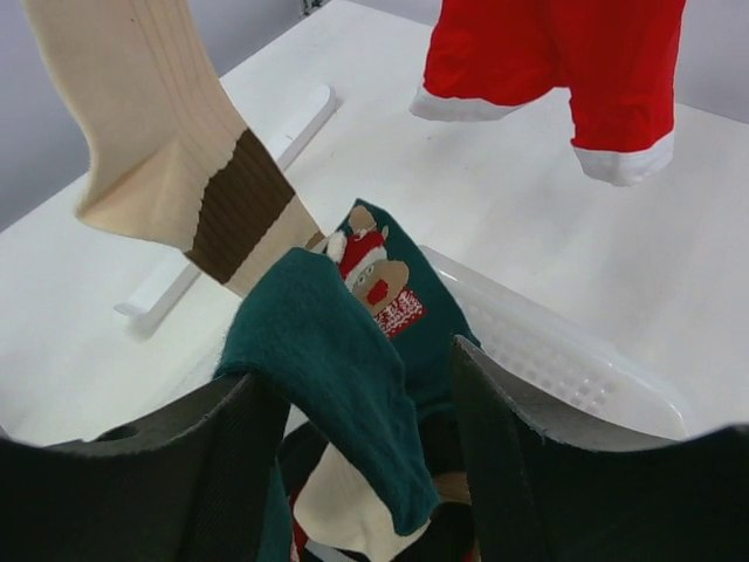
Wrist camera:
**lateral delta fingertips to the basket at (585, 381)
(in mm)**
right by 133

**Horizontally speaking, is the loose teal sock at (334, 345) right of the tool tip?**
no

